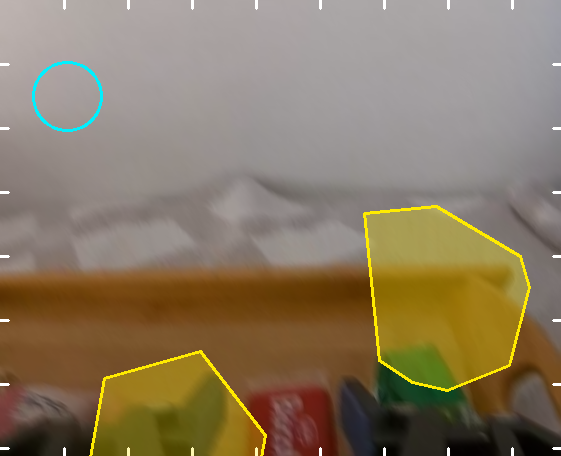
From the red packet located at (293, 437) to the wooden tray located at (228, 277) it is 11.2 cm.
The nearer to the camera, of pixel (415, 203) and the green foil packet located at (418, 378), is the green foil packet located at (418, 378).
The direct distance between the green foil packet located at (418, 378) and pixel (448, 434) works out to 10.1 cm.
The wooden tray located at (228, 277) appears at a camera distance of 25.8 cm.
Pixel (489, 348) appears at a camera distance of 19.9 cm.
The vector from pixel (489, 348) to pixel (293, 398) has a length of 9.9 cm.
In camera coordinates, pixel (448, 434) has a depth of 8.2 cm.
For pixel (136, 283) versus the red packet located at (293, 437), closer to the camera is the red packet located at (293, 437).
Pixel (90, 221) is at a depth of 42.0 cm.
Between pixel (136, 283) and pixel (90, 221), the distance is 19.1 cm.
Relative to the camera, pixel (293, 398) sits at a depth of 18.3 cm.
